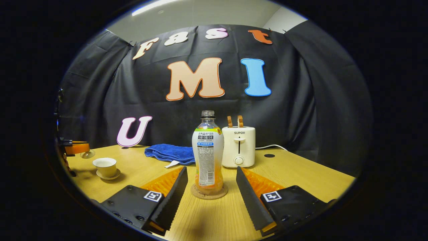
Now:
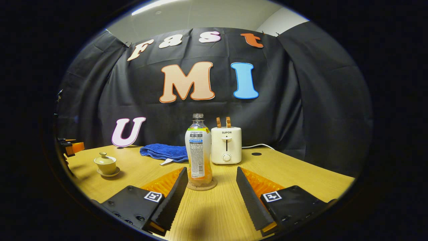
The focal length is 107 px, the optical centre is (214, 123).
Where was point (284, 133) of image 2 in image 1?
[297, 133]
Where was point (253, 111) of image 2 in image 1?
[265, 109]
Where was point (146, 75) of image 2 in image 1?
[152, 73]
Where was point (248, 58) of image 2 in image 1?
[258, 54]
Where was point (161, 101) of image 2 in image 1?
[167, 99]
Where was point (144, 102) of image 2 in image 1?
[150, 101]
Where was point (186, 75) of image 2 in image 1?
[193, 71]
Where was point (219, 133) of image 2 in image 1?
[230, 133]
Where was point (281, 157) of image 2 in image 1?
[294, 158]
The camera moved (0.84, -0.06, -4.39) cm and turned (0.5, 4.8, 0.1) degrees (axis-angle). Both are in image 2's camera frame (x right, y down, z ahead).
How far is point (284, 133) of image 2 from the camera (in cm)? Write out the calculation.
Match in image 1: (297, 133)
Lens distortion: too large to triangulate
Depth by eye ~ 62.0 cm
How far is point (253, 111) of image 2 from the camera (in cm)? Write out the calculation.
Match in image 1: (265, 109)
Lens distortion: too large to triangulate
Depth by eye ~ 64.3 cm
